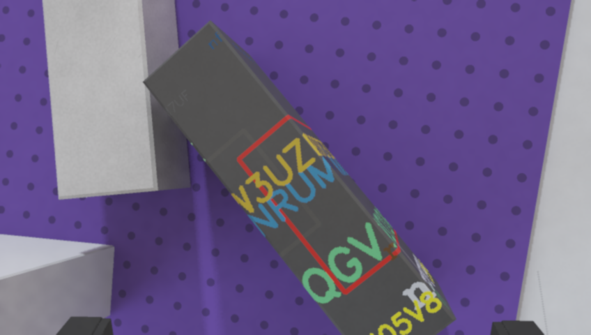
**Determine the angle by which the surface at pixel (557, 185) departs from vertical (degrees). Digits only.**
90

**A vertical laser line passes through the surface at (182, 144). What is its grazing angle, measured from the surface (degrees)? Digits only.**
0

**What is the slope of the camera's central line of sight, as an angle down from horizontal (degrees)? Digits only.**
81

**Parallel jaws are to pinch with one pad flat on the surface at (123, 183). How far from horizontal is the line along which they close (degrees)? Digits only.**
90

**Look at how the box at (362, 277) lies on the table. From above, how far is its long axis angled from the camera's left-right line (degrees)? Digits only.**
50

